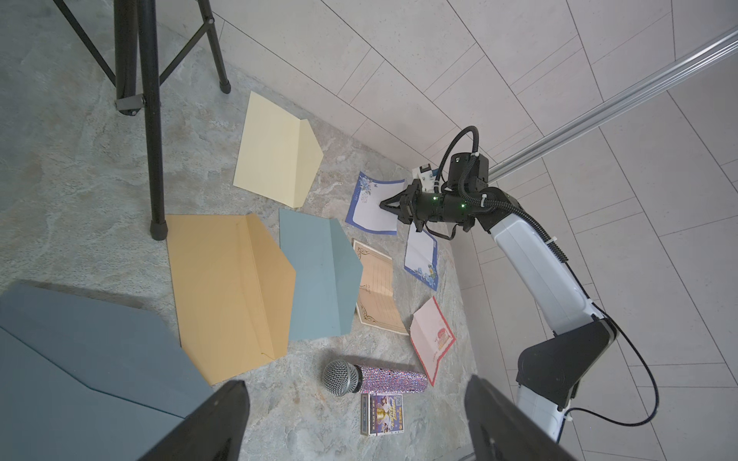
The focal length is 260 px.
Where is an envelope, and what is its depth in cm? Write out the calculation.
Location: (231, 267)
Endpoints: (225, 215), (246, 370)
Size in pixels = √((246 − 225)² + (370 − 215)²) = 156 px
True size ≈ 21.3 cm
Distance = focal length × true size ÷ size in pixels = 260 × 21.3 ÷ 156 = 35.5 cm
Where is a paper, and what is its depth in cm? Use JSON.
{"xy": [280, 154], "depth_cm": 50.2}
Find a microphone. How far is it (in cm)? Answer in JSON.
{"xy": [347, 378], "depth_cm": 39.0}
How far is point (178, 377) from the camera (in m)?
0.301
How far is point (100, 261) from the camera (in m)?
0.292
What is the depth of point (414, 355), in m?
0.565
